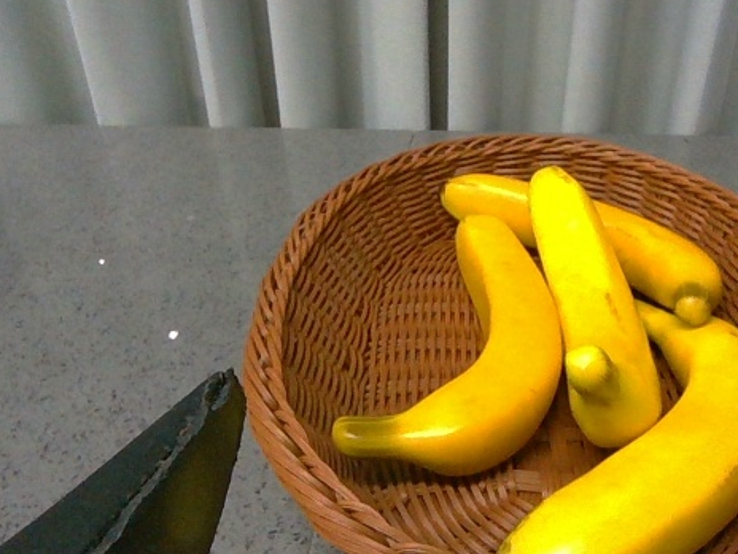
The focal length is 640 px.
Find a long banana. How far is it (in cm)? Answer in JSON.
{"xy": [609, 363], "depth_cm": 22.7}
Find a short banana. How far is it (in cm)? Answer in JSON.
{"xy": [479, 416], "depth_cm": 25.7}
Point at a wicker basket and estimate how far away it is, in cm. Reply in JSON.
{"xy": [366, 323], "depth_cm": 34.8}
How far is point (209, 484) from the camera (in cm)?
8.8
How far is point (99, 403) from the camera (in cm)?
31.5
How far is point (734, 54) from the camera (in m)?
0.619
